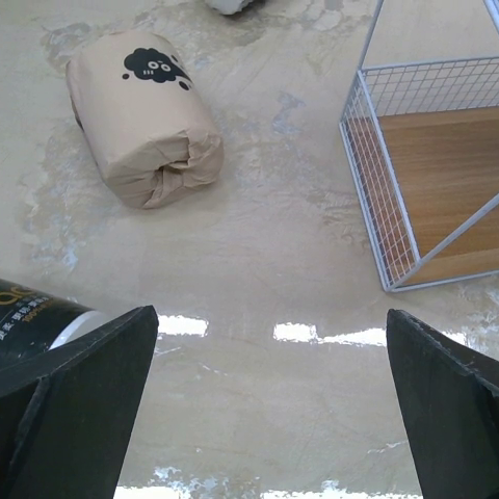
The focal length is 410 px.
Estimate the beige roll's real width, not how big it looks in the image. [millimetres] Maybe 96 mm.
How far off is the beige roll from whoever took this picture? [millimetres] About 310 mm from the camera.
